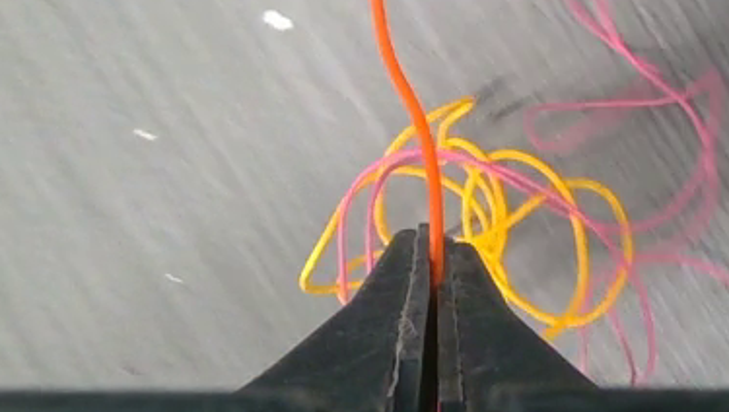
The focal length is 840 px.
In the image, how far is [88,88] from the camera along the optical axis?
0.931ft

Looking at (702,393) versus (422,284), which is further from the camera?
(422,284)

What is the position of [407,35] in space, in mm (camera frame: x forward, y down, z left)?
(238, -49, -13)

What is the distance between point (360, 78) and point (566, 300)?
0.089 m

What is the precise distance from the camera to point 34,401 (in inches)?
1.43

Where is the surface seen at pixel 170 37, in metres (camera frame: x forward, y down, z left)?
(0.267, -0.053, 0.060)

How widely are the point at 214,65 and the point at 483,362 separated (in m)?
0.194

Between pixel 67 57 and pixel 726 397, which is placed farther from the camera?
pixel 67 57

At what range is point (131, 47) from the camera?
273mm

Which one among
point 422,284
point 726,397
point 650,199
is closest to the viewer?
point 726,397

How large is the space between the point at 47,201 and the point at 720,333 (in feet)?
0.739

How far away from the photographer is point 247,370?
29.3cm

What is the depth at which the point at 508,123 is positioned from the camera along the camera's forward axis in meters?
0.234

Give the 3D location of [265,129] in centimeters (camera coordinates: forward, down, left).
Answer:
(26.4, -2.4, 3.0)

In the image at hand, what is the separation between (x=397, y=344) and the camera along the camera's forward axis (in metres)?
0.095

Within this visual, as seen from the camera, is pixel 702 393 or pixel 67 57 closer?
pixel 702 393

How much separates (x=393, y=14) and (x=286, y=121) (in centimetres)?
4.8

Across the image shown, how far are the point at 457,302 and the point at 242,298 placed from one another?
18.5 cm

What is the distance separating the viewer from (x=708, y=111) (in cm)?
21.3

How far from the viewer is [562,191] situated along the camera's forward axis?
9.21 inches

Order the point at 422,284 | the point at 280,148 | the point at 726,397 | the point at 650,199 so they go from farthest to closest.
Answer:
the point at 280,148, the point at 650,199, the point at 422,284, the point at 726,397

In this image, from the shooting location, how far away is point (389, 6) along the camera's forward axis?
9.34 inches

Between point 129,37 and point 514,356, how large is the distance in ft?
0.704
